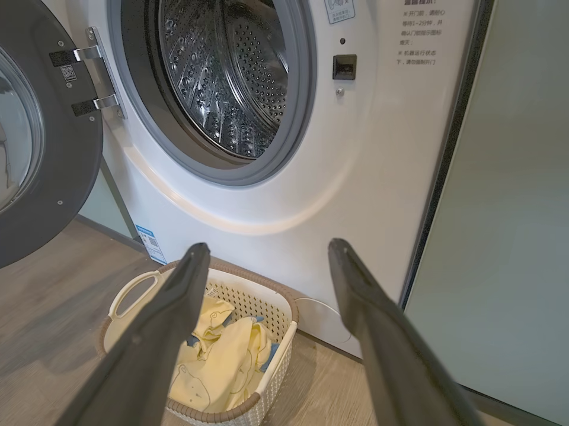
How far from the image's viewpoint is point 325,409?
0.46 m

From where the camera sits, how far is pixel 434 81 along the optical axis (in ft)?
0.75

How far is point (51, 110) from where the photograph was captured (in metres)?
0.39

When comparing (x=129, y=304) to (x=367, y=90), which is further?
(x=129, y=304)

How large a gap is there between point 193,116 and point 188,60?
0.286ft

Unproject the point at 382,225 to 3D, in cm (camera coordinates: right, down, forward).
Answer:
(10.7, 1.4, 32.8)

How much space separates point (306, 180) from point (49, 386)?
607mm

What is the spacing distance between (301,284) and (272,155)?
0.702 feet

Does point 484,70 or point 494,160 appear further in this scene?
point 494,160

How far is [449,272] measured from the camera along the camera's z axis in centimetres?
32.1

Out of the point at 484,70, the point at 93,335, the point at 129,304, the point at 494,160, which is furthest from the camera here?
the point at 93,335

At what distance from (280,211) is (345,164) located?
0.438 ft

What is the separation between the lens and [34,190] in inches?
16.16

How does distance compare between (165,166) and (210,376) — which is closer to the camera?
(210,376)

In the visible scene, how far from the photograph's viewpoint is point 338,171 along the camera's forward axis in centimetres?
32.7

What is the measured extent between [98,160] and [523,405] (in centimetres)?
72.6

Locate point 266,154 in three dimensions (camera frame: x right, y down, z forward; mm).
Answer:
(-24, -76, 375)

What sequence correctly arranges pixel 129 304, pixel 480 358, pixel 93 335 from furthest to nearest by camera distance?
pixel 93 335 → pixel 129 304 → pixel 480 358

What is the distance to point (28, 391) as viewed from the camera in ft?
1.61

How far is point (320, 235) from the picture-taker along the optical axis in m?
0.38

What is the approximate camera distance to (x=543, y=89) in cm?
20.2

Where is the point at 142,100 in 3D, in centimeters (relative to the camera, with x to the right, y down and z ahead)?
(-22.2, -17.7, 43.7)

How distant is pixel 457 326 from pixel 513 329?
56 mm
